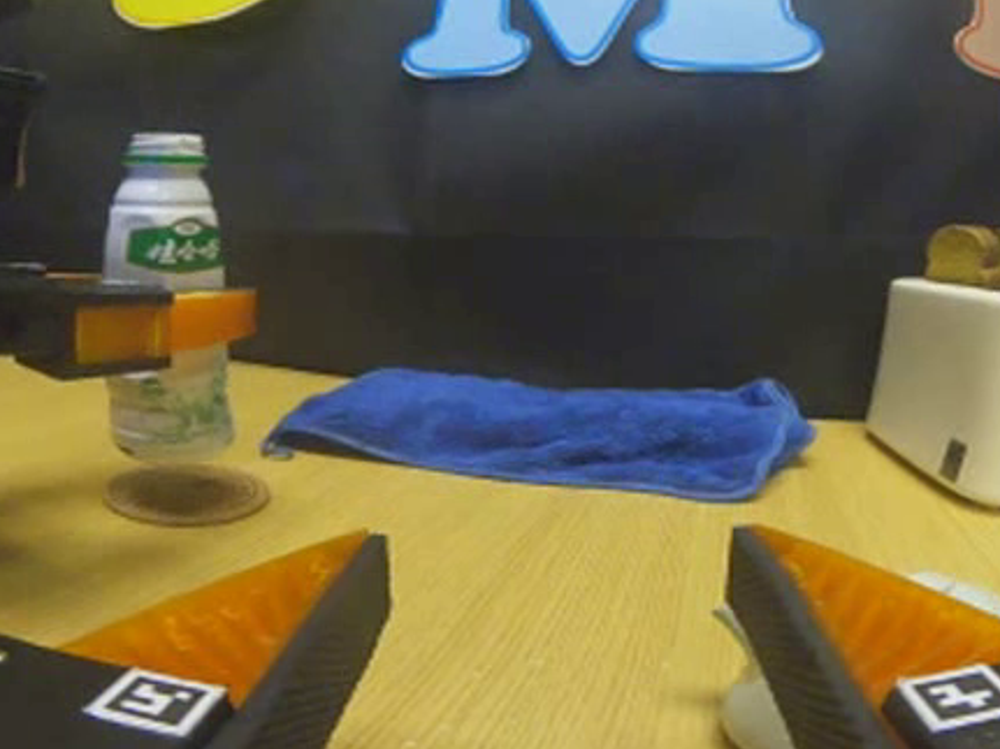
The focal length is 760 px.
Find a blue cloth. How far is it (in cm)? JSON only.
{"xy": [690, 446], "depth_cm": 44.6}
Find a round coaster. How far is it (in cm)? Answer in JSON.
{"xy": [165, 492], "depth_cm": 37.6}
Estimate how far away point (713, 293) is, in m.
0.582
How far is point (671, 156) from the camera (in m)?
0.570
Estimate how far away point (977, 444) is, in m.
0.365
